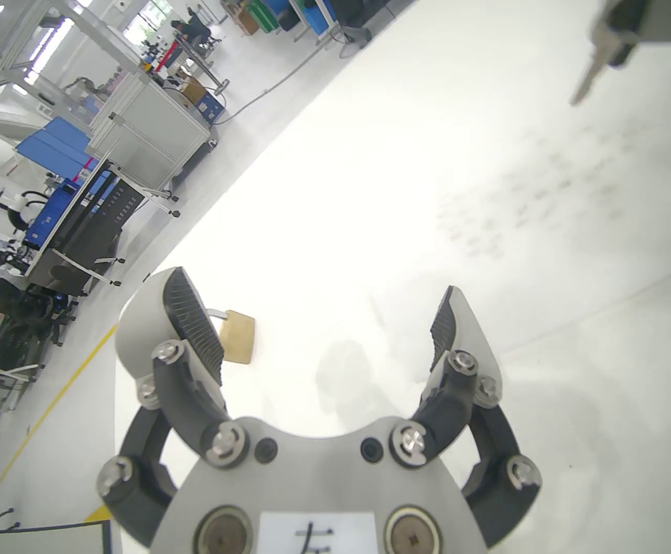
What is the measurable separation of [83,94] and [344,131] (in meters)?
3.201

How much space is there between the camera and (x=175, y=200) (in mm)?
2514

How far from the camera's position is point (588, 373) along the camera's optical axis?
118mm

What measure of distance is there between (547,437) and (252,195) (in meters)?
0.370

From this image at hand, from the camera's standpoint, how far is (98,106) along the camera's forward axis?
84.22 inches

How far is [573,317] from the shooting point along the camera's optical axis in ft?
0.422

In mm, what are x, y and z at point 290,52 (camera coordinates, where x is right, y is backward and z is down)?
(-379, -2583, -2427)

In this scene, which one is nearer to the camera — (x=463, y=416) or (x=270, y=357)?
(x=463, y=416)

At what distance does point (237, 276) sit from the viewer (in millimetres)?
296

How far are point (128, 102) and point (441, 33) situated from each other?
2.864m

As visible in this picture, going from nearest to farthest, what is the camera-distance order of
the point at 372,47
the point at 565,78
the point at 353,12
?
the point at 565,78 < the point at 372,47 < the point at 353,12

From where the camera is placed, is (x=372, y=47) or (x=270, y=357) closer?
(x=270, y=357)

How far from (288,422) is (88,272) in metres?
3.130

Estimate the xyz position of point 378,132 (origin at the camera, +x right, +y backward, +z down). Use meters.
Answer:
(0.057, -0.264, -0.155)

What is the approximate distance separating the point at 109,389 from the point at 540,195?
2.582 metres

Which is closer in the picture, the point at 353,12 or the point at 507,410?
the point at 507,410

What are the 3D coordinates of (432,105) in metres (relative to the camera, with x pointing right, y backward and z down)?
(0.106, -0.239, -0.169)

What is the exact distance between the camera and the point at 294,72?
2257 millimetres

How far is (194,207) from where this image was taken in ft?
7.256

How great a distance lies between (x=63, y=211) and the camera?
1918mm

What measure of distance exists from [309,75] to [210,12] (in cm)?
645.8

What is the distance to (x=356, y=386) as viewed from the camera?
0.177m

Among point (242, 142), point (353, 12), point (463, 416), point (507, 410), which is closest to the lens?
point (463, 416)
